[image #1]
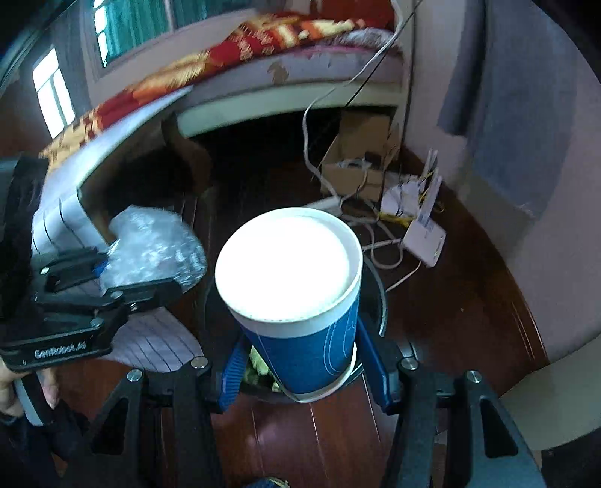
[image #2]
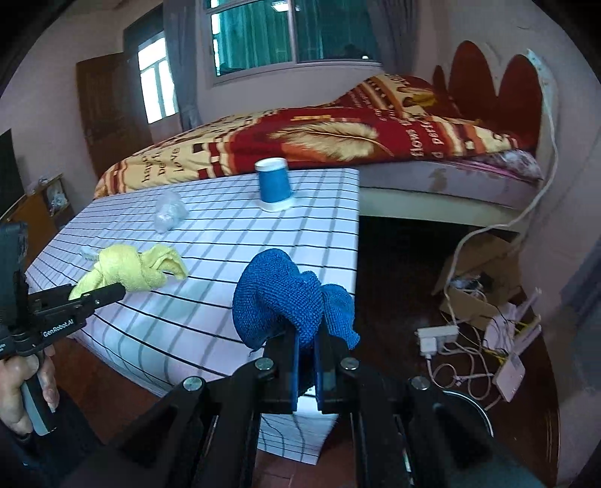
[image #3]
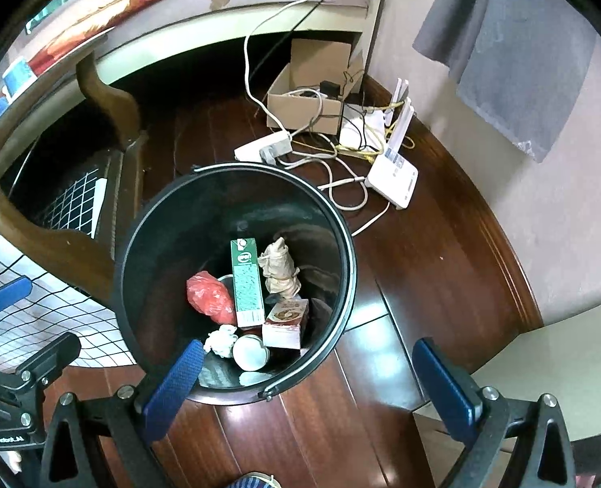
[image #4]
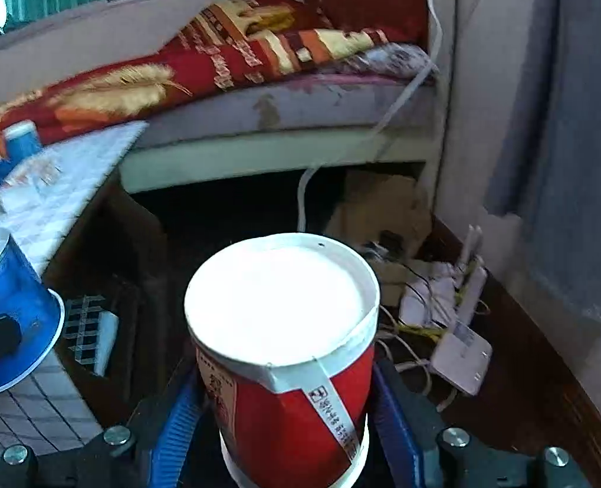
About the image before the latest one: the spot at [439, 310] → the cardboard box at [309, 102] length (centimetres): 58.0
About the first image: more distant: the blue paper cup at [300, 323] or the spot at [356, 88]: spot at [356, 88]
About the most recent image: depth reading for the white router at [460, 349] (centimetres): 65.5
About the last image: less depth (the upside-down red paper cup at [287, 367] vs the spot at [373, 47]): upside-down red paper cup at [287, 367]
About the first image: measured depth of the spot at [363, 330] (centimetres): 10.1
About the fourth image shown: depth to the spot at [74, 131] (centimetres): 62.3
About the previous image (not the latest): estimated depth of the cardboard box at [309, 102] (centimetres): 57.0
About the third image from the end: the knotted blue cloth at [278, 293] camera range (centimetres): 10.9
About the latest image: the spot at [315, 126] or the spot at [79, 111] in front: spot at [79, 111]
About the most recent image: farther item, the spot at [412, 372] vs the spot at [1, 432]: spot at [412, 372]
